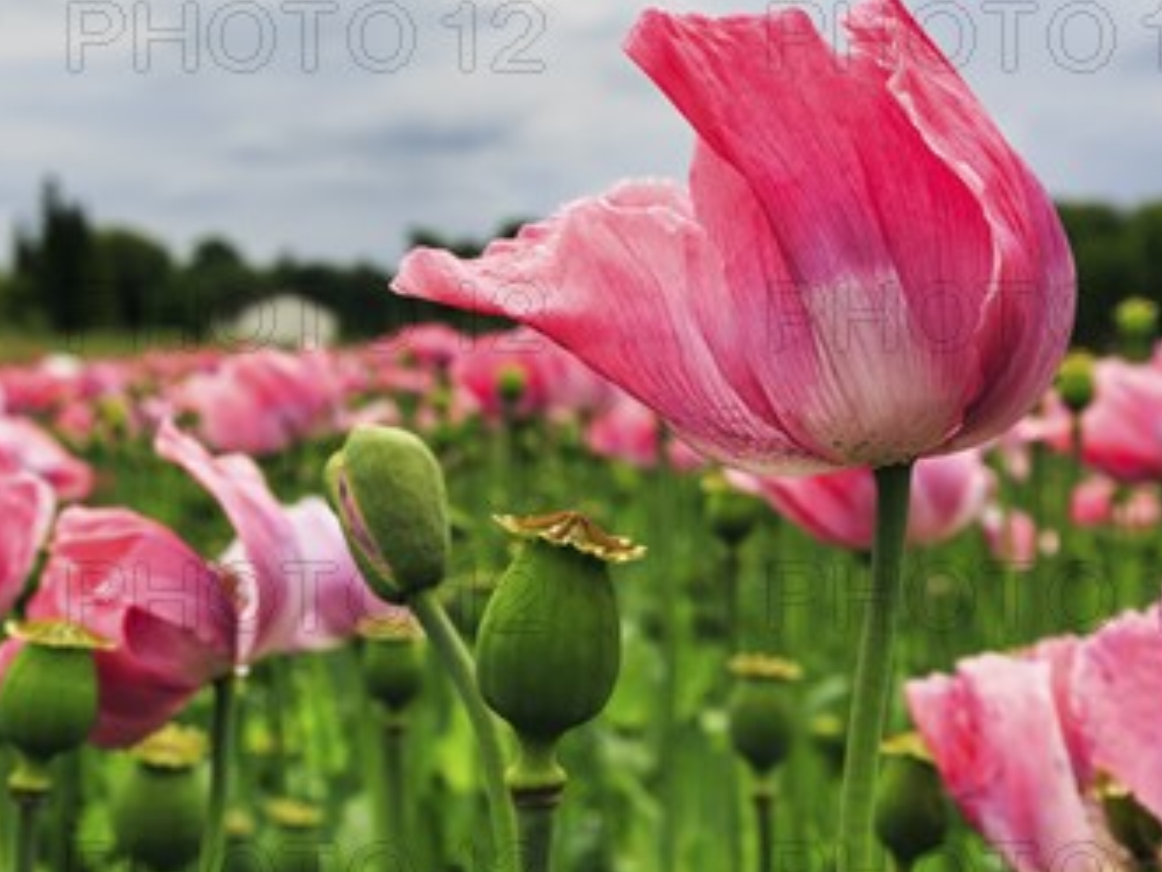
Camera-to-green poppy seed capsule near (554, 625) range?
A. 380 mm B. 200 mm
-> A.
How far is the pink poppy flower near (803, 253) to the green poppy seed capsule near (554, 625)?
A. 71 mm B. 41 mm
-> A.
Which has the larger depth value, the spot at pixel (1009, 726) or the spot at pixel (691, 75)?
A. the spot at pixel (691, 75) B. the spot at pixel (1009, 726)
-> B.
What depth does the camera see the pink poppy flower near (803, 253) at?
A. 273 mm B. 752 mm C. 537 mm D. 383 mm
-> D.
So how far away from us is the spot at pixel (827, 295) in this picture?
A. 615 mm B. 240 mm C. 384 mm
-> C.
Depth reading at the spot at pixel (887, 274)?
A. 103 mm B. 198 mm C. 383 mm D. 740 mm
-> C.
